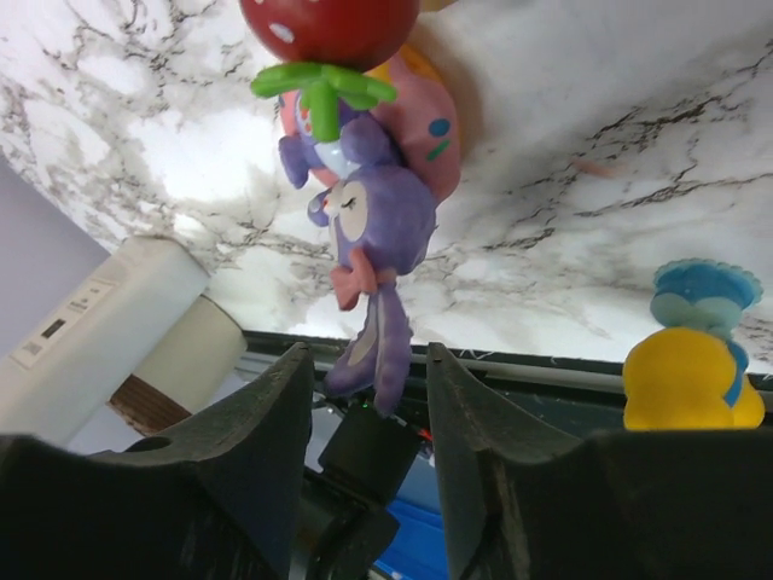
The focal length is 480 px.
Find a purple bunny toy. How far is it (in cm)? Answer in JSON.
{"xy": [377, 212], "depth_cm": 11.9}
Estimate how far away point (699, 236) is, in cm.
12.8
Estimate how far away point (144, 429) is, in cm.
36.7
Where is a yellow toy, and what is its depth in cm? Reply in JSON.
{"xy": [685, 381], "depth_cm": 11.0}
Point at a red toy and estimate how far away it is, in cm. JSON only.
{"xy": [355, 35], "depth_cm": 7.5}
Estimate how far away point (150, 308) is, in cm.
33.4
